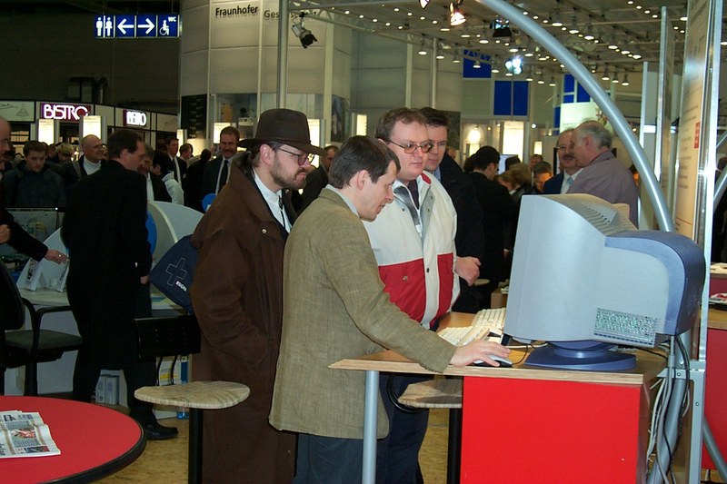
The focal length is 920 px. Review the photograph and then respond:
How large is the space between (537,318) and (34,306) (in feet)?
12.5

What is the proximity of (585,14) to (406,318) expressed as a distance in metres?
11.9

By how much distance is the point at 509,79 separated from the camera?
22766mm

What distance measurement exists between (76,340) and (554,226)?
10.6 ft

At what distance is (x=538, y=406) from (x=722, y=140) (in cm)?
215

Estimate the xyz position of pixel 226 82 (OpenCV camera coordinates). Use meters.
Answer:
(-2.50, -2.92, 16.72)

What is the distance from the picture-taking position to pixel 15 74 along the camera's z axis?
90.1 ft

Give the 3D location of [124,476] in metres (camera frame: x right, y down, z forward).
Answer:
(-1.12, 1.10, 4.30)

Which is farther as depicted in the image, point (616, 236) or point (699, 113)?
point (699, 113)

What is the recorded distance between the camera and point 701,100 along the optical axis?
279 cm

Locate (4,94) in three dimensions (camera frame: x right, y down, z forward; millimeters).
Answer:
(-10756, -4406, 27422)

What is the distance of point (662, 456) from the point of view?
2.74m

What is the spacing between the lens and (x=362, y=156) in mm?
2584

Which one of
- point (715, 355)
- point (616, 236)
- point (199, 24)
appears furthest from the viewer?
point (199, 24)

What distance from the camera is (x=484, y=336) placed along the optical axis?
2.69 m

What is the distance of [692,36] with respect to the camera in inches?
126

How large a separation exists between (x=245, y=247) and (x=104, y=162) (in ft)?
5.84

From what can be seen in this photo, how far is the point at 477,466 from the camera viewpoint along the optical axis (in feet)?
7.84

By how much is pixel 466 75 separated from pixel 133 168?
18392 millimetres

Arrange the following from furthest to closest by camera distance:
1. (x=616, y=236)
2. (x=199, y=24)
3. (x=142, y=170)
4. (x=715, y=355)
(x=199, y=24) → (x=142, y=170) → (x=715, y=355) → (x=616, y=236)

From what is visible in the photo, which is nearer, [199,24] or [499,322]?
[499,322]

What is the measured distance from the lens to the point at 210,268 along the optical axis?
3.13 m

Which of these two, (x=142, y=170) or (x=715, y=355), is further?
(x=142, y=170)
